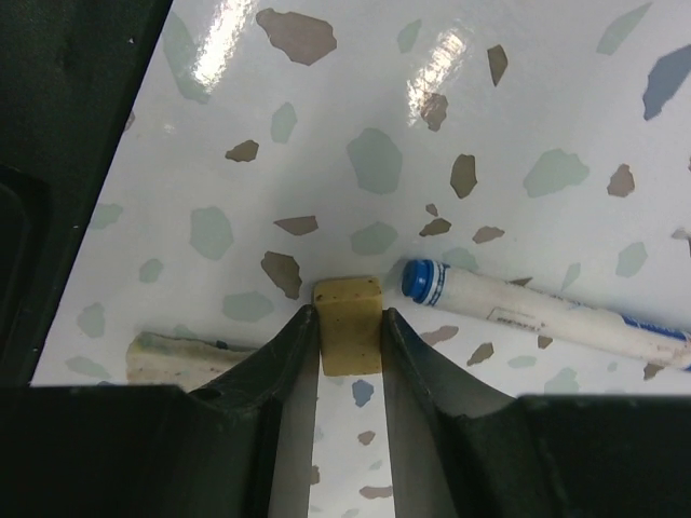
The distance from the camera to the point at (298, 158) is 5.0 in.
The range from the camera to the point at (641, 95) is 4.8 in.
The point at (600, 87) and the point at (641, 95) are 0.5 in apart.
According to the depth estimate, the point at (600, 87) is 4.7 in from the camera.
